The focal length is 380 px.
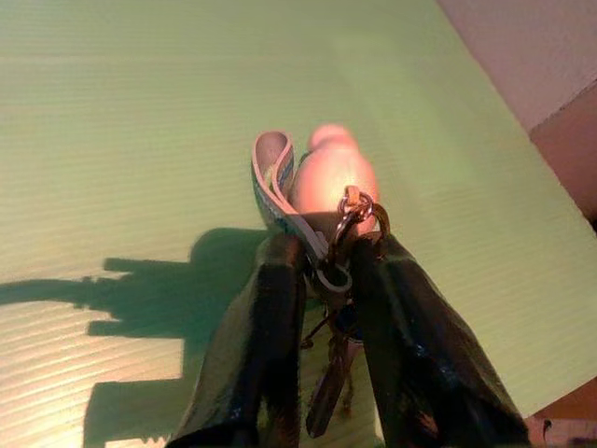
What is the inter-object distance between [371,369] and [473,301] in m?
0.078

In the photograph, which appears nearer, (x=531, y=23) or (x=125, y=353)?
(x=125, y=353)

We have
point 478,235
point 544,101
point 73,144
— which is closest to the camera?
point 73,144

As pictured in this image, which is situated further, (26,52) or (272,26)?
(272,26)

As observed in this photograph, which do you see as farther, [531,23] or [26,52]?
[531,23]

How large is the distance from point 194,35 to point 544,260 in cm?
17.4

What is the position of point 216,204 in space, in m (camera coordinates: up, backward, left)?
(0.005, -0.123, 0.027)

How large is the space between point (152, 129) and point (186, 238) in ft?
0.140

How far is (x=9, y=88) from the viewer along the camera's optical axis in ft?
0.403

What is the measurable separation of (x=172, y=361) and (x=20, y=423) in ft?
0.115

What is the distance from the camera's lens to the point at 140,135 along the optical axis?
0.420ft

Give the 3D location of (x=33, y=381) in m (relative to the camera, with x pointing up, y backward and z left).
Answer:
(-0.040, -0.093, 0.065)

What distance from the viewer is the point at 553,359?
13.9 centimetres

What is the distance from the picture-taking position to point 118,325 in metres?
0.102

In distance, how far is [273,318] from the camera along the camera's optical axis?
67mm

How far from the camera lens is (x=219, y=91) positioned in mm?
146

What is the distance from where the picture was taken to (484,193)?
16.6 centimetres

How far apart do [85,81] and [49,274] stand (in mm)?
70

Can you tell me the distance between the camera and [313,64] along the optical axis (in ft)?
0.558

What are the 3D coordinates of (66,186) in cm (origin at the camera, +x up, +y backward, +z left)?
(1.0, -11.4, 7.1)

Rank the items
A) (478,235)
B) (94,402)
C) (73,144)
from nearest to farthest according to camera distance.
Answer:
(94,402), (73,144), (478,235)

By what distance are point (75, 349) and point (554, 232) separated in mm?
189

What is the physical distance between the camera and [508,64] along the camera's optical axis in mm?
202
